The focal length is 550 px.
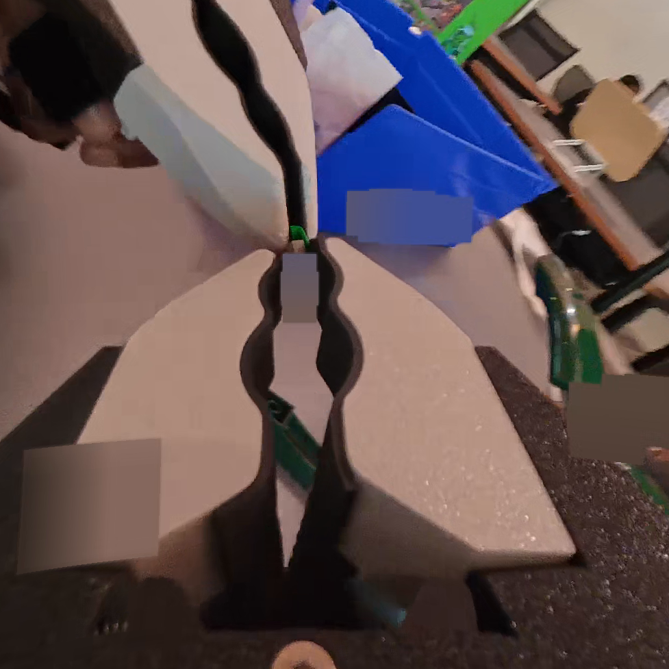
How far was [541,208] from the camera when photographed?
2040 millimetres

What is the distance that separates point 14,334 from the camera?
0.18 m

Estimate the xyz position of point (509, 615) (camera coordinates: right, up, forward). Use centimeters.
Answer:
(1.8, -2.9, 6.1)

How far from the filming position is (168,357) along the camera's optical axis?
0.296 ft

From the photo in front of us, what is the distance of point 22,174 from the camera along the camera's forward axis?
21.5cm

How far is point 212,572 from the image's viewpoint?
0.07m

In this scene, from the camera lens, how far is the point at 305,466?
0.736ft

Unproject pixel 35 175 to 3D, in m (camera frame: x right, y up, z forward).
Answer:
(-0.126, 0.067, 0.219)

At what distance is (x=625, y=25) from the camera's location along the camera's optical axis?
485.7 cm

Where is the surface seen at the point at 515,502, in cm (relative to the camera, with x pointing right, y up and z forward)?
(2.2, -2.0, 7.2)

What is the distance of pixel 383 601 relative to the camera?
21.1cm

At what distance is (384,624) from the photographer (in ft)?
0.68
